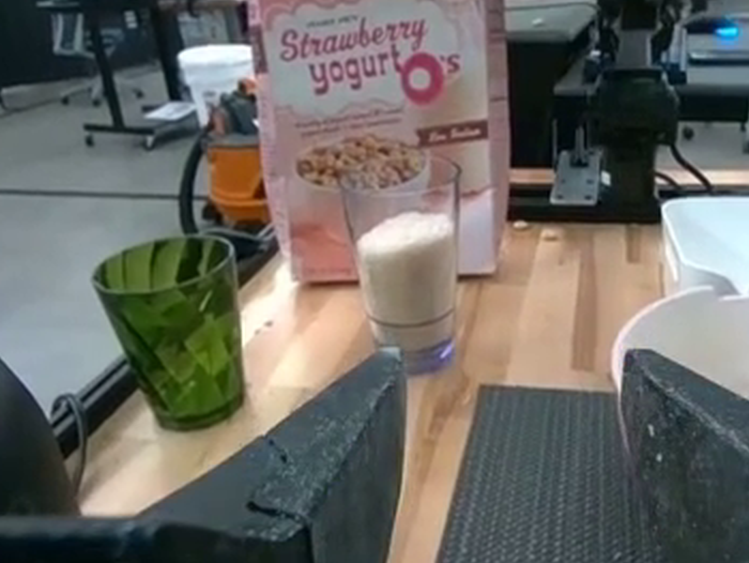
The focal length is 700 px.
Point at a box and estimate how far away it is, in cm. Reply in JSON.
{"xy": [377, 35], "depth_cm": 55.8}
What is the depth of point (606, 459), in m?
0.415
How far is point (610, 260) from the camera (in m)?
0.662
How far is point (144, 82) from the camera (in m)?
5.344
